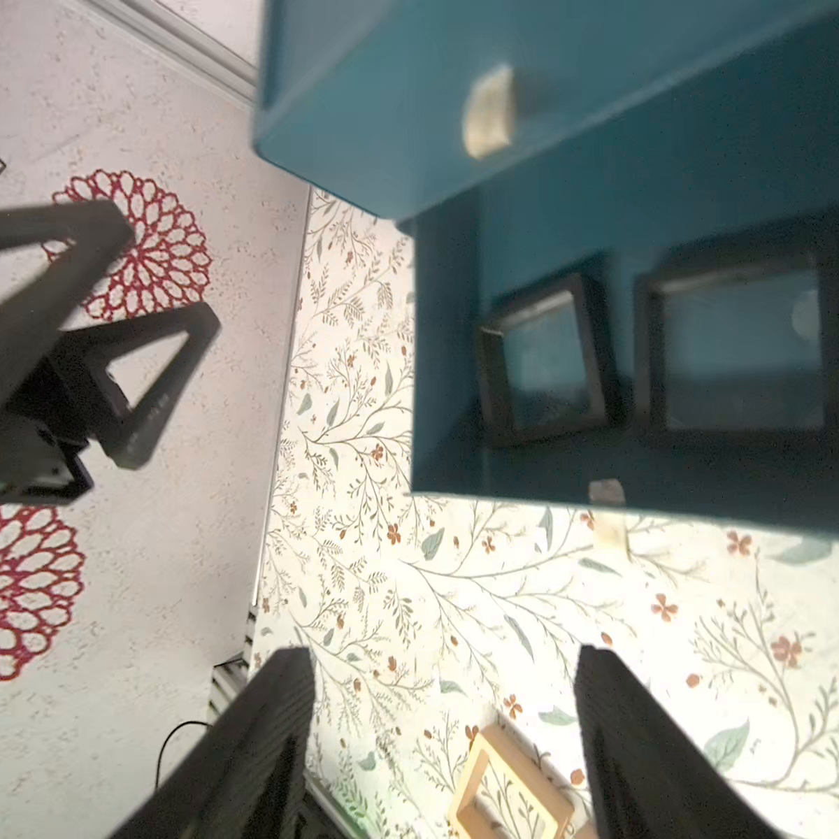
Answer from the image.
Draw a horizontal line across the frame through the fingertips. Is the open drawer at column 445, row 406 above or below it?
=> above
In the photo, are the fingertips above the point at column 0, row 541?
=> no
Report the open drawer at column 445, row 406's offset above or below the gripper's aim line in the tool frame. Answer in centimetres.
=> 2.4 centimetres down
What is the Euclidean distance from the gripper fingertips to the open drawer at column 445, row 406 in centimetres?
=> 16.9 centimetres
